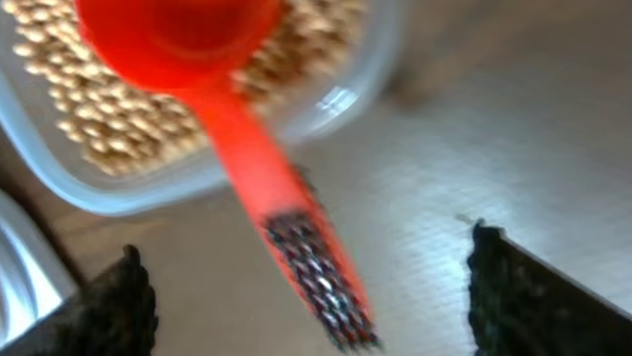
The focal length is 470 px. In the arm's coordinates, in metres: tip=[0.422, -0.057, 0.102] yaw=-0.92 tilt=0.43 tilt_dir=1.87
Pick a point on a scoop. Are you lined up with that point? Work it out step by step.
Scoop: at (179, 19)
Going straight down, the gripper lands at: (402, 129)
Offset right in the image ≈ -0.065 m
Offset up in the image ≈ 0.047 m
Image right, in the arm's axes = (cos(yaw), sin(yaw)) = (cos(-0.92), sin(-0.92)) = (0.606, -0.796)
Image up, in the arm's axes = (-sin(yaw), cos(yaw)) = (0.796, 0.606)
Move = offset right · image right + offset up · image up = -0.065 · (0.606, -0.796) + 0.047 · (0.796, 0.606) = (-0.002, 0.080) m
Target = tip + move = (0.422, -0.057) + (-0.002, 0.080) = (0.420, 0.023) m
Length of the move = √((-0.002)² + 0.080²) = 0.080 m
Lined up (within 0.02 m)? 0.080 ≥ 0.02, so no
